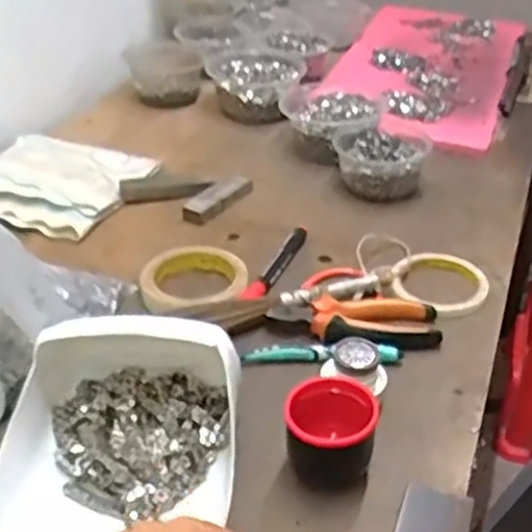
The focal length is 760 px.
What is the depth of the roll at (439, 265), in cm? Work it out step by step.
Opposite edges: (395, 263), (483, 303)
True size across the line of sight ≈ 9.7 cm
Apparent size = √((483 - 395)² + (303 - 263)²) = 97 px
Distance from the camera = focal length × true size / apparent size = 760 × 9.7 / 97 = 76.0 cm
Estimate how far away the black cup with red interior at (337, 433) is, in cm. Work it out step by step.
Opposite edges: (331, 376), (331, 491)
True size across the line of sight ≈ 8.3 cm
Apparent size = 491 - 376 = 115 px
Distance from the camera = focal length × true size / apparent size = 760 × 8.3 / 115 = 54.9 cm
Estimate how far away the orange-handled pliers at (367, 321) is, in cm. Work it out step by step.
Opposite edges: (308, 322), (442, 334)
True size across the line of sight ≈ 12.1 cm
Apparent size = √((442 - 308)² + (334 - 322)²) = 135 px
Distance from the camera = focal length × true size / apparent size = 760 × 12.1 / 135 = 68.1 cm
